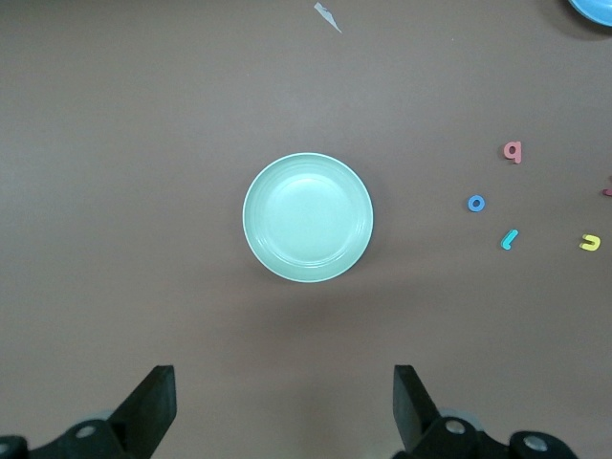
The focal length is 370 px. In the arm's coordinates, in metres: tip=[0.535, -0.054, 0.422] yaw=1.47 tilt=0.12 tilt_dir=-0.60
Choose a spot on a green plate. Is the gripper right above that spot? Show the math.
Green plate: pixel (307, 212)
Going straight down, the gripper lands at: (317, 220)
Gap right in the image ≈ -0.015 m
Gap up in the image ≈ 0.014 m
Image right, in the arm's axes = (cos(yaw), sin(yaw)) = (cos(1.47), sin(1.47)) = (0.101, 0.995)
Image up, in the arm's axes = (-sin(yaw), cos(yaw)) = (-0.995, 0.101)
Move = gap right × image right + gap up × image up = -0.015 × (0.101, 0.995) + 0.014 × (-0.995, 0.101) = (-0.015, -0.014) m
Target = tip + move = (0.535, -0.054) + (-0.015, -0.014) = (0.520, -0.068) m
Distance to move = √((-0.015)² + (-0.014)²) = 0.021 m
Lined up (within 0.02 m)? 0.021 ≥ 0.02, so no
